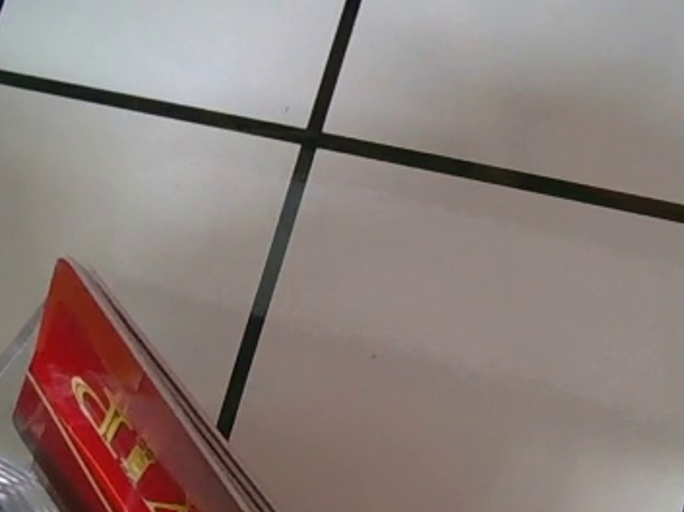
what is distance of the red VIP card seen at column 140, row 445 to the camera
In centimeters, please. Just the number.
9.4

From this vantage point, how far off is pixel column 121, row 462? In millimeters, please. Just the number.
96

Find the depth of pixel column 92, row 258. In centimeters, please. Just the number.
19.1

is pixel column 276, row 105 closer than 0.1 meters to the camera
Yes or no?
no

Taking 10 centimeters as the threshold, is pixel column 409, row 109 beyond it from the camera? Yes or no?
yes

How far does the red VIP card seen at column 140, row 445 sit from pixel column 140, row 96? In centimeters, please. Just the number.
12.5

